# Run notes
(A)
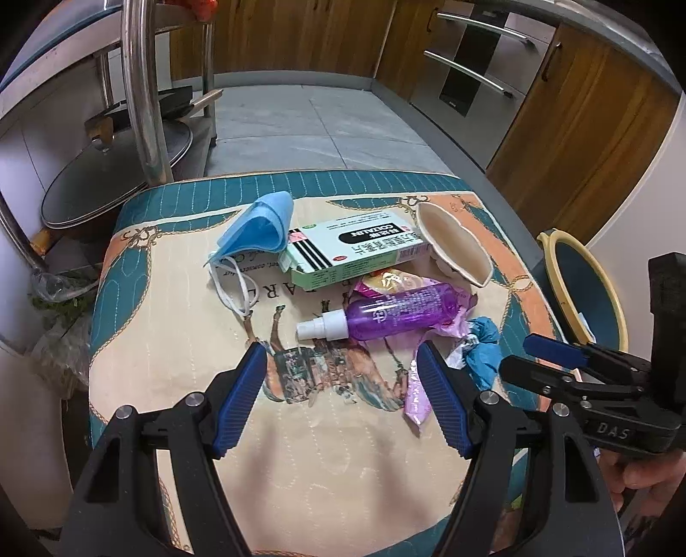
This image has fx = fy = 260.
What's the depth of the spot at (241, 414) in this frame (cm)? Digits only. 8.0
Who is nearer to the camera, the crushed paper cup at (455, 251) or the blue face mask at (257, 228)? blue face mask
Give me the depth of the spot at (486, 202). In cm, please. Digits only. 75.8
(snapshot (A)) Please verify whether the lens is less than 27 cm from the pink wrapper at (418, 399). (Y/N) Y
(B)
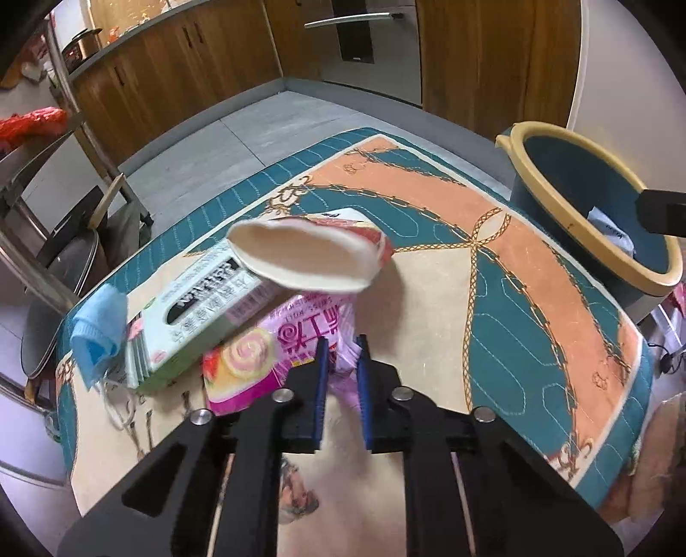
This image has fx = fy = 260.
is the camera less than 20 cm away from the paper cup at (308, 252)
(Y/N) Y
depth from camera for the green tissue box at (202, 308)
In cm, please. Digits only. 14.0
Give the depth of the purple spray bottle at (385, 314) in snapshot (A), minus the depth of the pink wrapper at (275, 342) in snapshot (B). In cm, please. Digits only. 6.2
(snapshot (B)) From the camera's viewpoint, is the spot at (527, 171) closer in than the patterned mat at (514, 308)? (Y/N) N
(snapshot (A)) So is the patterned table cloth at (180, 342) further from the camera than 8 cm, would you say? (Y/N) Y
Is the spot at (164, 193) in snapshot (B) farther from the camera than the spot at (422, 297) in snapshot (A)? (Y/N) Y
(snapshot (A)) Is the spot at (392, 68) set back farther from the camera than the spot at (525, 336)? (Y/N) Y
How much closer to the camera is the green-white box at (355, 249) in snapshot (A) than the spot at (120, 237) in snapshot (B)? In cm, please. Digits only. 26.9
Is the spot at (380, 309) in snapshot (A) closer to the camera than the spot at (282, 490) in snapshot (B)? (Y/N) N
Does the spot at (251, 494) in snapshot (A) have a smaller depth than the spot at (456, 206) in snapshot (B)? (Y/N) Y
